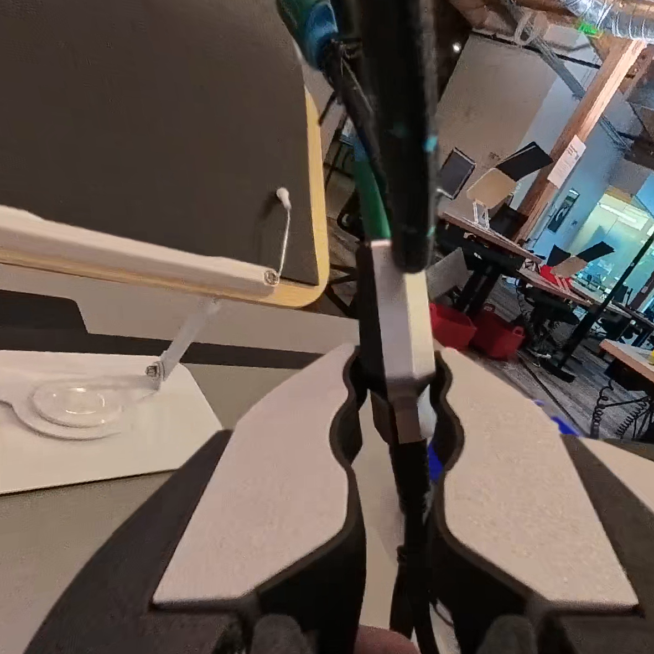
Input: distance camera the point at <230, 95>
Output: 16.4 in
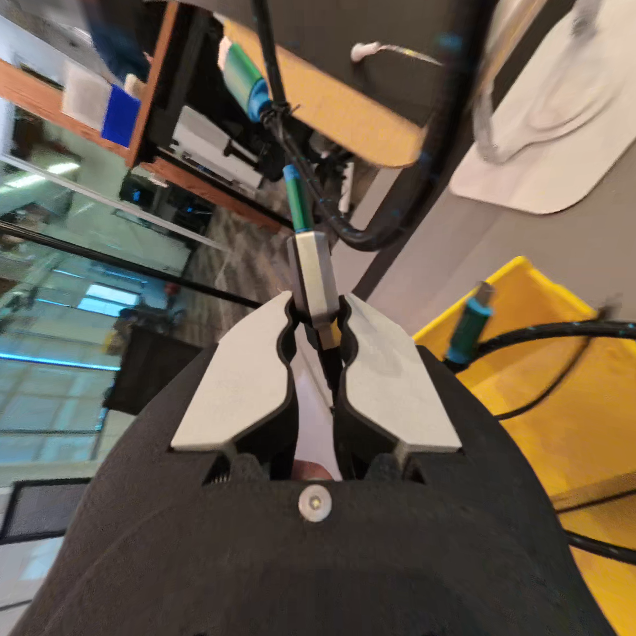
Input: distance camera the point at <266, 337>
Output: 3.8 in
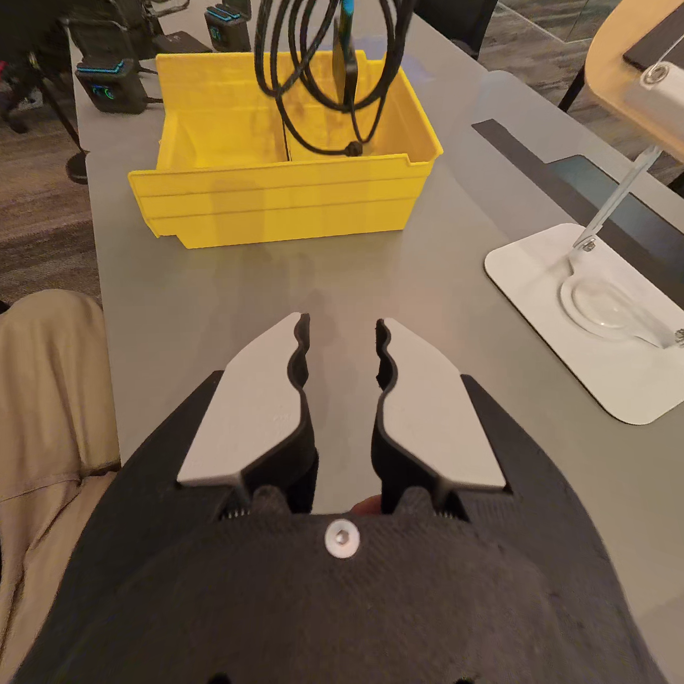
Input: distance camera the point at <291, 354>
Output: 3.9 in
